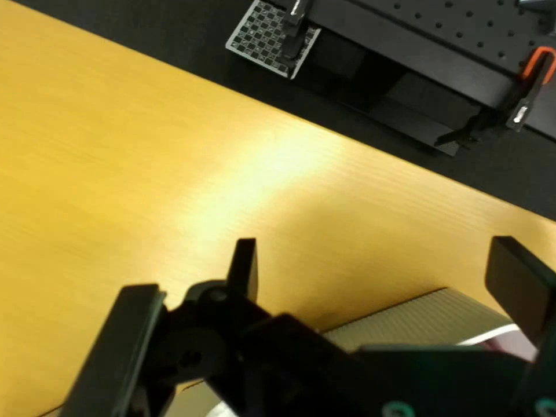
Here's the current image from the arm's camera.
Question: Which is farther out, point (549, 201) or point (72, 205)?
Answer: Point (549, 201).

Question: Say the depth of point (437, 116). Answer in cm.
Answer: ~118.9 centimetres.

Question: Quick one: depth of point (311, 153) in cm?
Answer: ~49.5 centimetres.

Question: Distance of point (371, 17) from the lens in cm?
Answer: ~48.4 centimetres.

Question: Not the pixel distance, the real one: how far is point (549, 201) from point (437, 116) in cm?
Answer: ~42.1 centimetres.

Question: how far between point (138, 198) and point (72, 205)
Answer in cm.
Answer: ~7.7 centimetres.

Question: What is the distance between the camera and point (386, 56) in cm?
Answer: ~48.8 centimetres.

